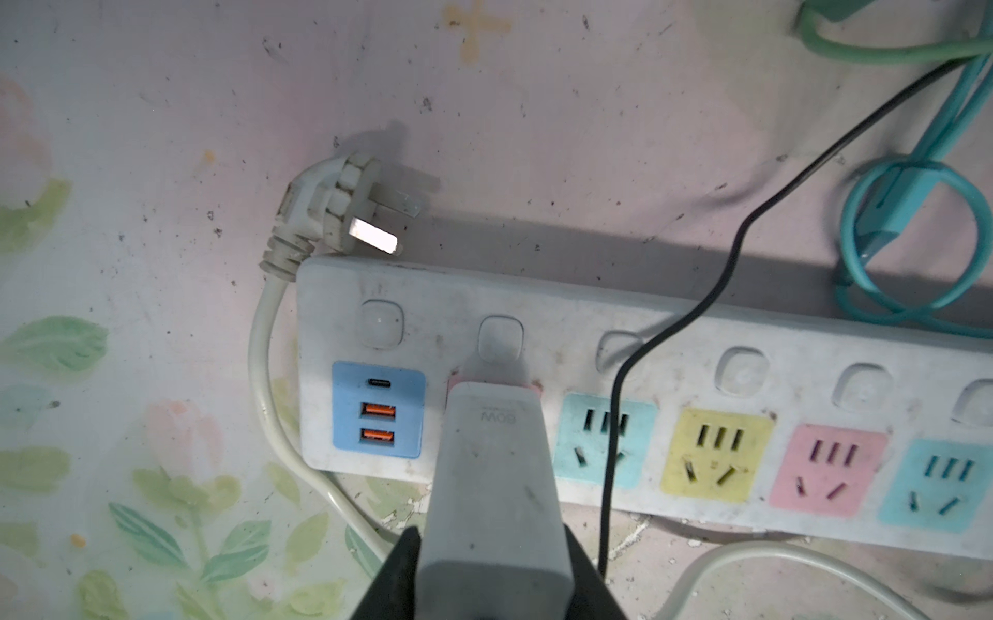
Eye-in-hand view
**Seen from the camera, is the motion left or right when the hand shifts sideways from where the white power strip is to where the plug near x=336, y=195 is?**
left

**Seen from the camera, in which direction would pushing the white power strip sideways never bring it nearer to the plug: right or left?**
right

